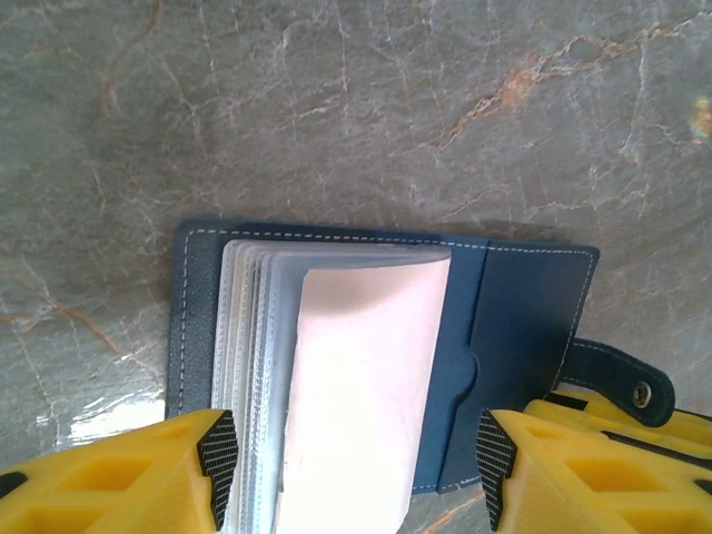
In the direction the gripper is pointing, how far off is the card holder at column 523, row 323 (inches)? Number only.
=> 2.9
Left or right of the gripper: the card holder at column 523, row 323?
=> right
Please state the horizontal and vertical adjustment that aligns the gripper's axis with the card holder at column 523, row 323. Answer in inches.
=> right by 2.5, down by 0.8
